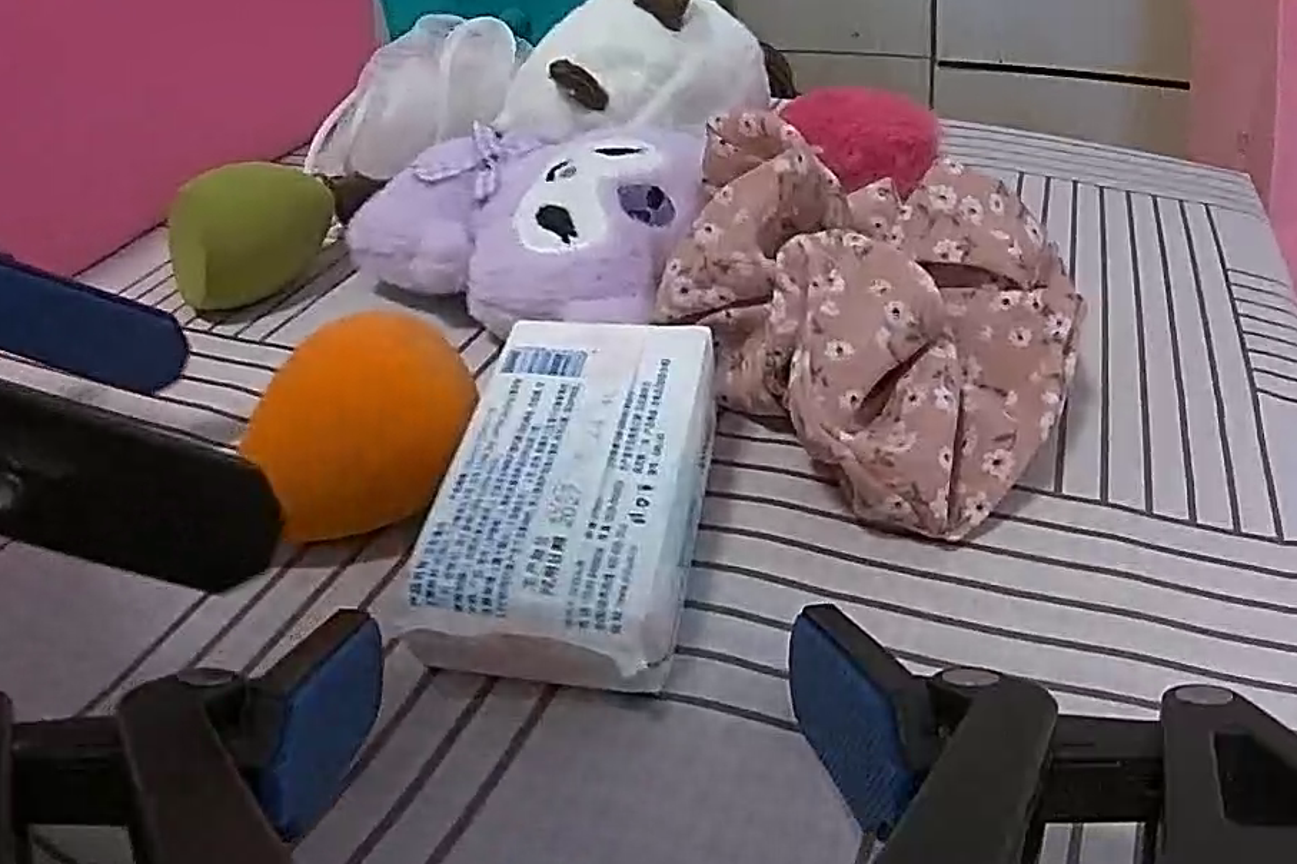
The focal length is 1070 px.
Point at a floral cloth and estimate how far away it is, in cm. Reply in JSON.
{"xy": [904, 332], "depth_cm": 20.2}
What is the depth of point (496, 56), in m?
0.344
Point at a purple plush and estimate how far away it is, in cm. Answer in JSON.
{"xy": [546, 235], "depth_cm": 25.5}
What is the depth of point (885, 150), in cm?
30.4
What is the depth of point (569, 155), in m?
0.275
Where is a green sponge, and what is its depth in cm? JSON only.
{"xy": [252, 222], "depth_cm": 28.6}
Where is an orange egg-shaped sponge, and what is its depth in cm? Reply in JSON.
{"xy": [356, 428], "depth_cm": 19.3}
